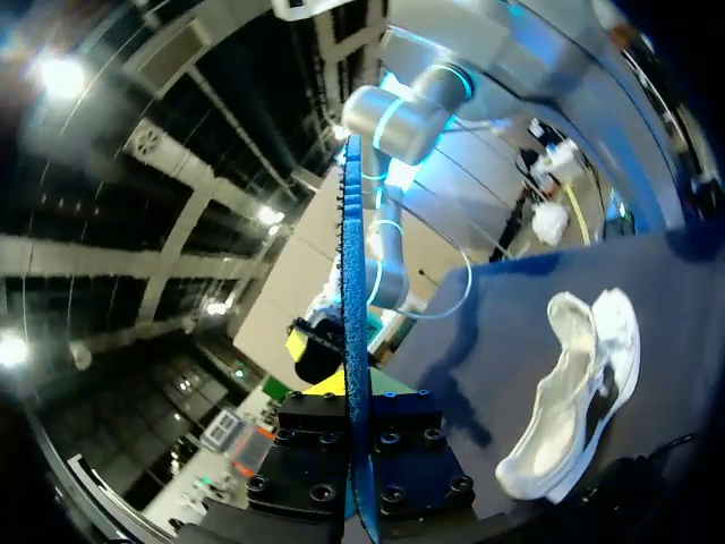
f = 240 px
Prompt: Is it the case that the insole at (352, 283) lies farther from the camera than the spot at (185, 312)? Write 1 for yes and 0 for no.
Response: 0

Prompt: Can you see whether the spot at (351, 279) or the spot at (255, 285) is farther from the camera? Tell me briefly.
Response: My answer is the spot at (255, 285).

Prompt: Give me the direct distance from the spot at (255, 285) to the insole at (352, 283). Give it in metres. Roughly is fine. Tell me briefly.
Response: Approximately 7.2 m.

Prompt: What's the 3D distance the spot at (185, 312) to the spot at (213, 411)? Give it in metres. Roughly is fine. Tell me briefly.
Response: I get 3.0 m.

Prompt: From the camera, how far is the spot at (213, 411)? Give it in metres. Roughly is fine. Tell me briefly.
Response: Roughly 5.1 m.

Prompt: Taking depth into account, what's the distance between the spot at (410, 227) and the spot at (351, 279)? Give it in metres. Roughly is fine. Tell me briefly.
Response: Roughly 2.2 m.

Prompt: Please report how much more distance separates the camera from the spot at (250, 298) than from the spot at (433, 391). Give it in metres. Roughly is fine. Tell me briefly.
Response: The gap is 6.0 m.

